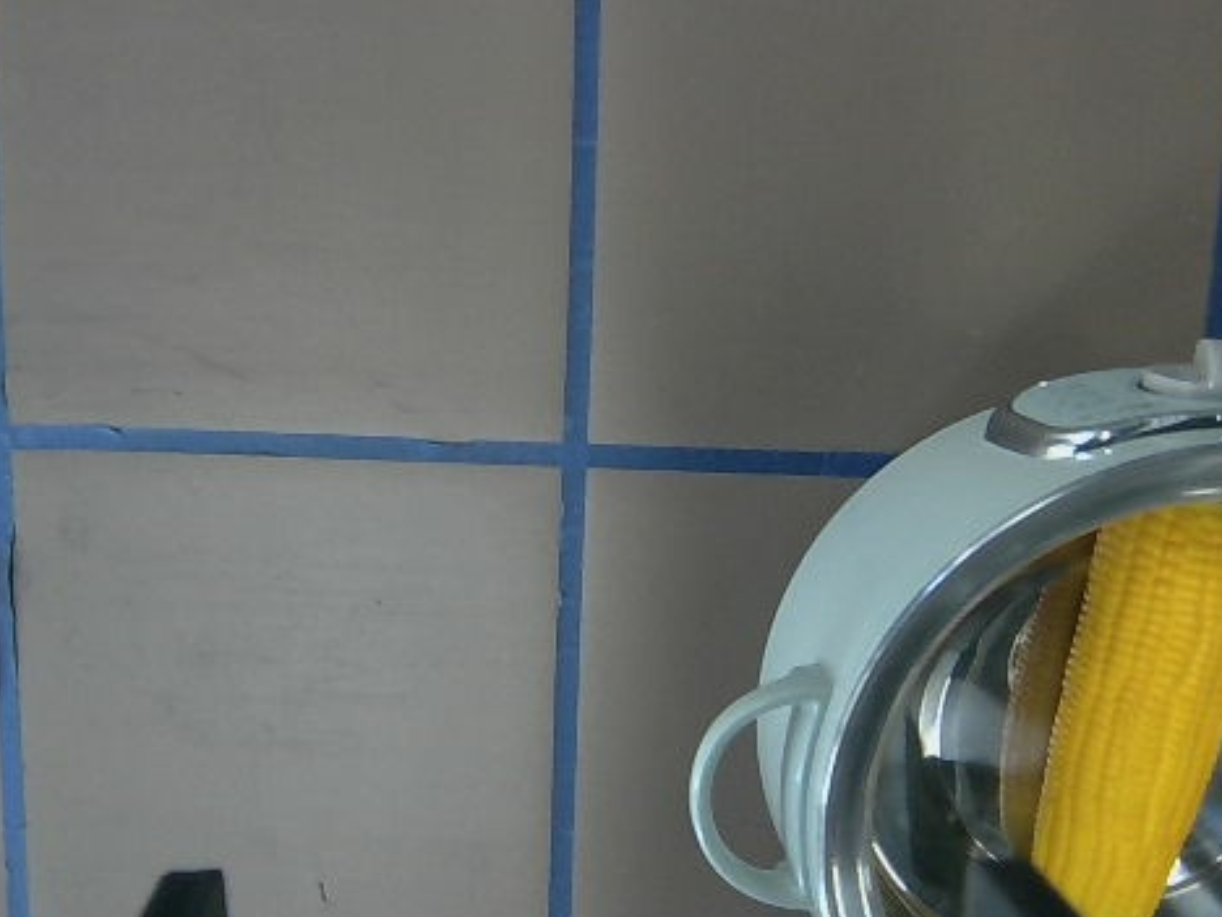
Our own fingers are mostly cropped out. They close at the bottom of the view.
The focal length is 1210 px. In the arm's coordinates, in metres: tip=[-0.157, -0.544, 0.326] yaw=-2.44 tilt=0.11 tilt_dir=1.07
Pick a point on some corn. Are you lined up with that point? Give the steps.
Corn: at (1178, 573)
Going straight down, the gripper lands at: (607, 483)
Gap right in the picture: about 0.179 m
Gap up in the picture: about -0.011 m
Picture right, in the arm's axes = (cos(yaw), sin(yaw)) = (cos(-2.44), sin(-2.44)) = (-0.764, -0.645)
Picture up, in the arm's axes = (-sin(yaw), cos(yaw)) = (0.645, -0.764)
Move = gap right * picture right + gap up * picture up = 0.179 * (-0.764, -0.645) + (-0.011) * (0.645, -0.764) = (-0.144, -0.107) m
New position = tip + move = (-0.157, -0.544) + (-0.144, -0.107) = (-0.301, -0.651) m
Distance to move = sqrt((-0.144)^2 + (-0.107)^2) = 0.179 m
Lined up (within 0.02 m)? 0.179 >= 0.02, so no
